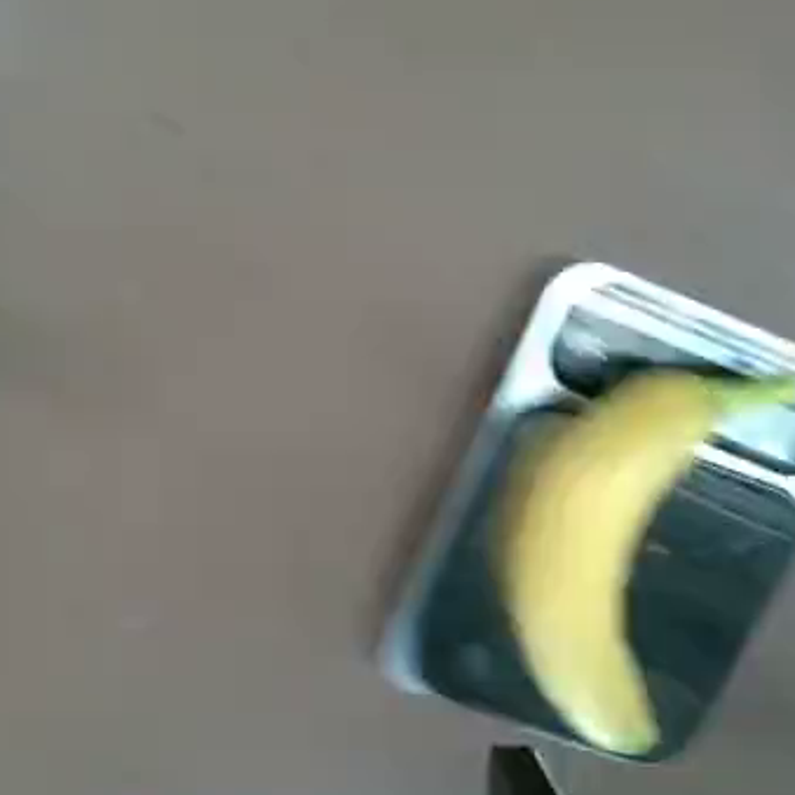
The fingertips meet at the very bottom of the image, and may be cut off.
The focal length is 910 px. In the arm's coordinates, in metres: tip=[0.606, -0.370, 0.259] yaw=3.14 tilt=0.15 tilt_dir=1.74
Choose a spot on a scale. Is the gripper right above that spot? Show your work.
Scale: at (723, 542)
Spot straight below the gripper: (251, 421)
Error right in the picture ≈ 0.205 m
Error up in the picture ≈ -0.053 m
Picture right, in the arm's axes = (cos(yaw), sin(yaw)) = (cos(3.14), sin(3.14)) = (-1.000, 0.002)
Picture up, in the arm's axes = (-sin(yaw), cos(yaw)) = (-0.002, -1.000)
Move = error right · picture right + error up · picture up = 0.205 · (-1.000, 0.002) + (-0.053) · (-0.002, -1.000) = (-0.205, 0.053) m
Goal = tip + move = (0.606, -0.370) + (-0.205, 0.053) = (0.401, -0.317) m
Distance to move = √((-0.205)² + 0.053²) = 0.212 m
Lined up (within 0.02 m)? 0.212 ≥ 0.02, so no
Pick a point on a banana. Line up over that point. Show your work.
Banana: at (582, 498)
Spot straight below the gripper: (251, 421)
Error right in the picture ≈ 0.132 m
Error up in the picture ≈ -0.023 m
Picture right, in the arm's axes = (cos(yaw), sin(yaw)) = (cos(3.14), sin(3.14)) = (-1.000, 0.002)
Picture up, in the arm's axes = (-sin(yaw), cos(yaw)) = (-0.002, -1.000)
Move = error right · picture right + error up · picture up = 0.132 · (-1.000, 0.002) + (-0.023) · (-0.002, -1.000) = (-0.132, 0.023) m
Goal = tip + move = (0.606, -0.370) + (-0.132, 0.023) = (0.474, -0.347) m
Distance to move = √((-0.132)² + 0.023²) = 0.134 m
Lined up to begin with (within 0.02 m)? 0.134 ≥ 0.02, so no
